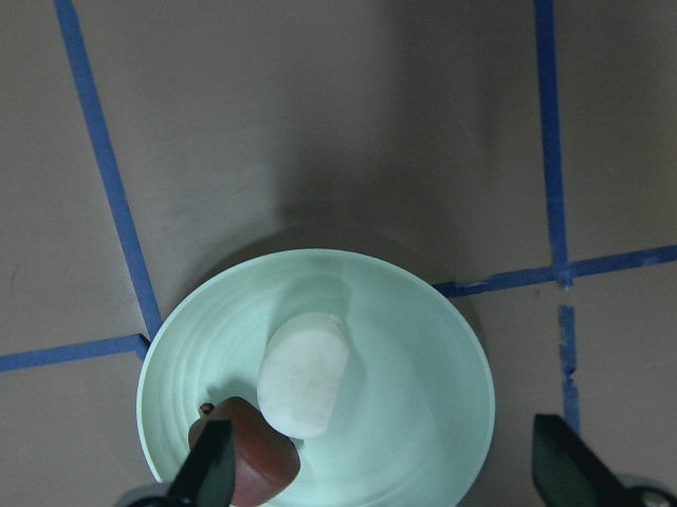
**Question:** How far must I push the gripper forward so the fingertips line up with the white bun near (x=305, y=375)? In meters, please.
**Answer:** 0.091 m

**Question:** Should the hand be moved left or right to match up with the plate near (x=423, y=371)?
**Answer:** right

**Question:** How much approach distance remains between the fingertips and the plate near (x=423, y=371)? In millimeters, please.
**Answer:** 131 mm

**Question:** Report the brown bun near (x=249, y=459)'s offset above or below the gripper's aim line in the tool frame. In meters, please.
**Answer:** 0.064 m down

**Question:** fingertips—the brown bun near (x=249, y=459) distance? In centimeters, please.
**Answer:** 13.1 cm

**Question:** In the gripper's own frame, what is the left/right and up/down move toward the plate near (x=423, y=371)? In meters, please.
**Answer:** 0.036 m right, 0.027 m down

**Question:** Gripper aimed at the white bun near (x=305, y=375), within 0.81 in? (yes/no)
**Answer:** no

